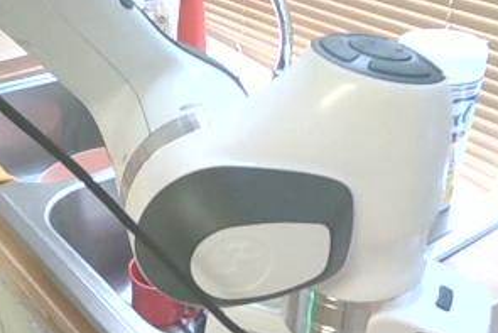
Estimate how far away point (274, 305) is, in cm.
44.5
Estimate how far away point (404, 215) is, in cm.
34.2
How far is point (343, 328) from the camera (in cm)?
39.0
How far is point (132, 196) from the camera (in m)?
0.336
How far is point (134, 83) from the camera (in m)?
0.388
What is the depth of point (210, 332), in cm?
47.9
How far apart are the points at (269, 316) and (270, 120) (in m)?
0.166
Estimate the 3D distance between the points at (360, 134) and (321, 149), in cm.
1.9
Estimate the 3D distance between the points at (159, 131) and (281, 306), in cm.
15.7
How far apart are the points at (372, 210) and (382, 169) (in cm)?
2.3
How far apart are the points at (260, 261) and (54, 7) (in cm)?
17.0
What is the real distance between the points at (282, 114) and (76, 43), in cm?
12.7
